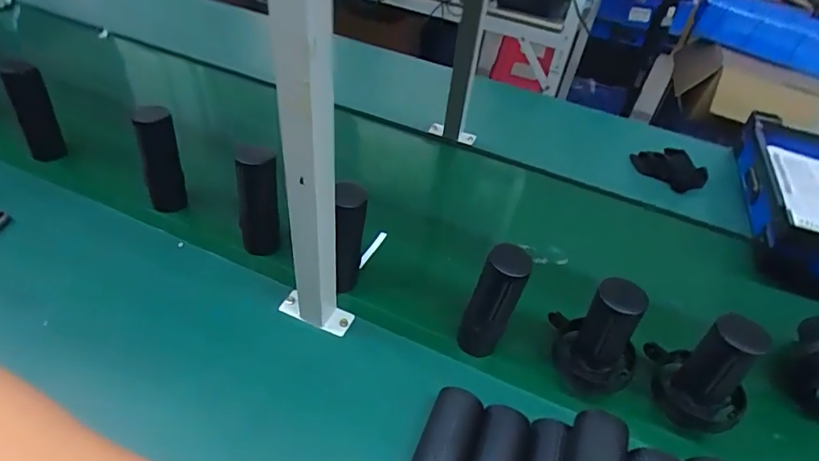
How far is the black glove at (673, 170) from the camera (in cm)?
100.8
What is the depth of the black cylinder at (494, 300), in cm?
61.1
